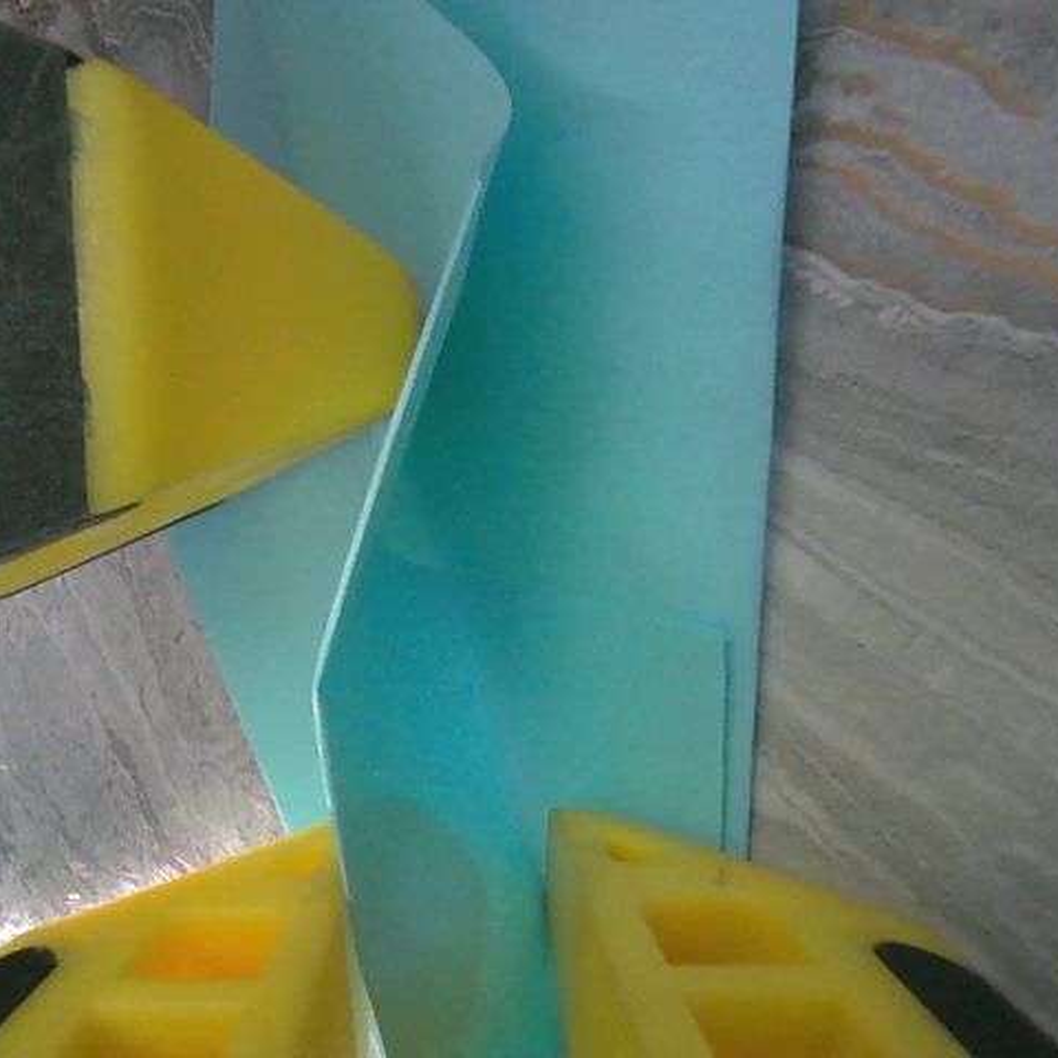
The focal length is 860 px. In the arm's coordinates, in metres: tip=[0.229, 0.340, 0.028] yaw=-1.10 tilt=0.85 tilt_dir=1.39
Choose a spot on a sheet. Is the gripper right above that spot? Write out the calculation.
Sheet: pixel (629, 441)
Spot straight below the gripper: (464, 855)
Gap right in the image ≈ 0.018 m
Gap up in the image ≈ 0.044 m
Image right, in the arm's axes = (cos(yaw), sin(yaw)) = (cos(-1.10), sin(-1.10)) = (0.454, -0.891)
Image up, in the arm's axes = (-sin(yaw), cos(yaw)) = (0.891, 0.454)
Move = gap right × image right + gap up × image up = 0.018 × (0.454, -0.891) + 0.044 × (0.891, 0.454) = (0.047, 0.004) m
Target = tip + move = (0.229, 0.340) + (0.047, 0.004) = (0.276, 0.344) m
Length of the move = √(0.047² + 0.004²) = 0.047 m
Lined up (within 0.02 m)? 0.047 ≥ 0.02, so no
